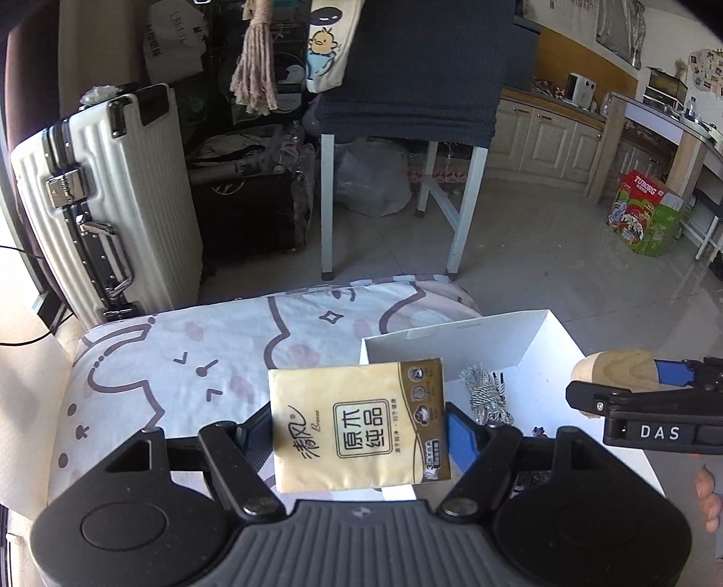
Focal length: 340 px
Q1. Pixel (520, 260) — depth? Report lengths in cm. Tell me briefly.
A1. 98.9 cm.

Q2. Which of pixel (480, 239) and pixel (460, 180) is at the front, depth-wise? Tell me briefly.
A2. The closer one is pixel (480, 239).

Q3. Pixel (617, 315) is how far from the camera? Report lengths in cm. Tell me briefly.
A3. 84.6 cm or so.

